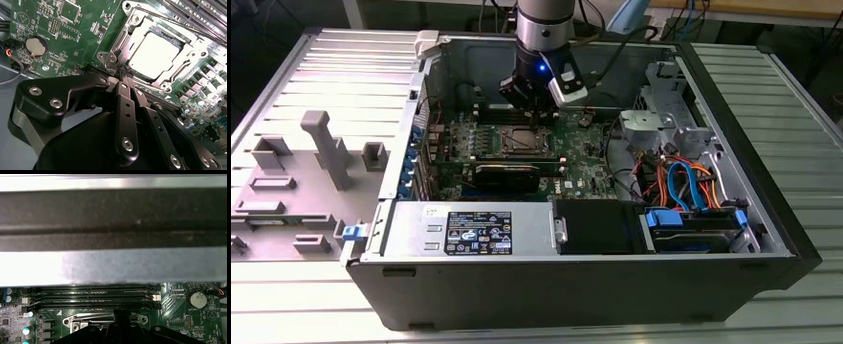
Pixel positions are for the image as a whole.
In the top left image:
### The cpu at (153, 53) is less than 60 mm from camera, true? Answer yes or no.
no

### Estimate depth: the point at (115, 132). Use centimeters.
Estimated at 6.8 cm.

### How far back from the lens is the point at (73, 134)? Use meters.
0.066 m.

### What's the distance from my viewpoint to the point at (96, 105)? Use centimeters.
10.9 cm from the camera.

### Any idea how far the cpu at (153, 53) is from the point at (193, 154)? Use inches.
Just about 3.8 in.

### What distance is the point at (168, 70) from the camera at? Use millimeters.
155 mm from the camera.

